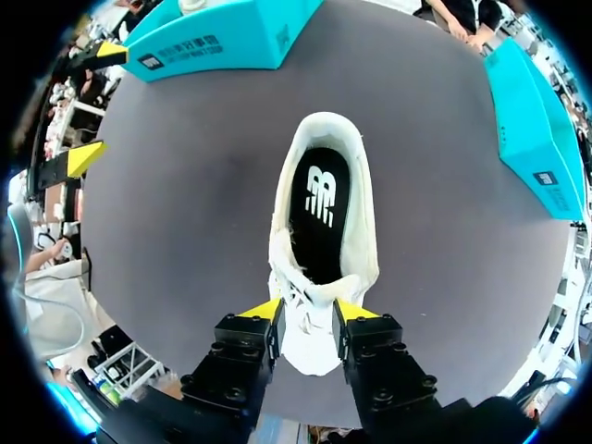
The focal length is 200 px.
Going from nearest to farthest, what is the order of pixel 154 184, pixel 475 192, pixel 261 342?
pixel 261 342, pixel 475 192, pixel 154 184

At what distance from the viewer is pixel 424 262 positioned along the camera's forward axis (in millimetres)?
231

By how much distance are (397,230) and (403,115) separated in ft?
0.540

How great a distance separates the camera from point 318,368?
183mm

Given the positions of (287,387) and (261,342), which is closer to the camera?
(261,342)

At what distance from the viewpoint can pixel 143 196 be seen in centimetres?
25.2

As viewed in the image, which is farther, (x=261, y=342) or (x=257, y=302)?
(x=257, y=302)

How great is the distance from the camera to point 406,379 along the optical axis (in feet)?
0.159

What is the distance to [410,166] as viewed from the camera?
224 millimetres

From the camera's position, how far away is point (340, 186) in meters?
0.191

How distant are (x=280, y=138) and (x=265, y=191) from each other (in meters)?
0.073

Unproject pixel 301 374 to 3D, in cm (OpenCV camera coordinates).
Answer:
(-1.4, 24.1, 25.4)

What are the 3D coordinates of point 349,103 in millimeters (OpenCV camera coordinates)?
(54, -169, 222)

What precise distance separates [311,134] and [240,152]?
141 millimetres

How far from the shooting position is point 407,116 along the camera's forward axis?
21.8 centimetres

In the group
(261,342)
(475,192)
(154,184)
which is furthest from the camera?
(154,184)

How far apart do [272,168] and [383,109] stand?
0.571 ft

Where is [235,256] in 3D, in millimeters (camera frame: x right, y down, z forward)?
(-99, 39, 246)

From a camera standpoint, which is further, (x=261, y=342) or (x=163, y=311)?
(x=163, y=311)

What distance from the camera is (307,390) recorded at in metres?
0.257

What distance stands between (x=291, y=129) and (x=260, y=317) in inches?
8.79

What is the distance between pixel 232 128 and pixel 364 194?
212 millimetres

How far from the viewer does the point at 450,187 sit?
0.221 metres
